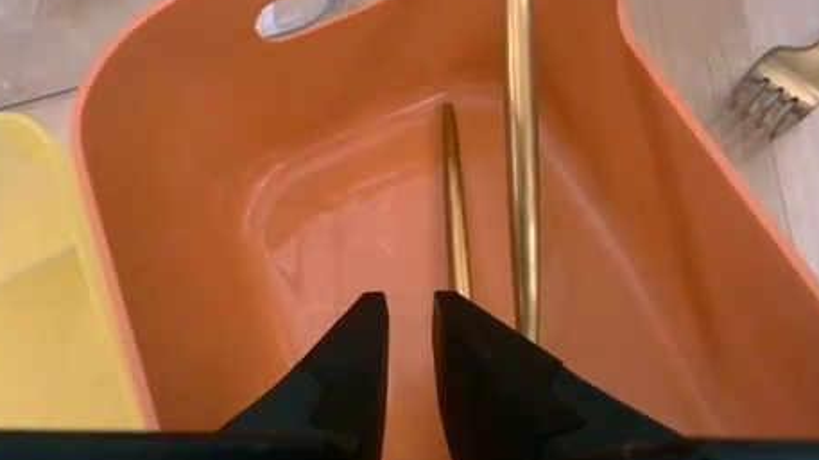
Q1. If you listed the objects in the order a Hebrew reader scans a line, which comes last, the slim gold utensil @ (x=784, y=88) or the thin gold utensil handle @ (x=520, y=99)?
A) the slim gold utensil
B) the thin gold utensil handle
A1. B

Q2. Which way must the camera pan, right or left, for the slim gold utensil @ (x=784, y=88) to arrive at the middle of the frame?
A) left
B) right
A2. B

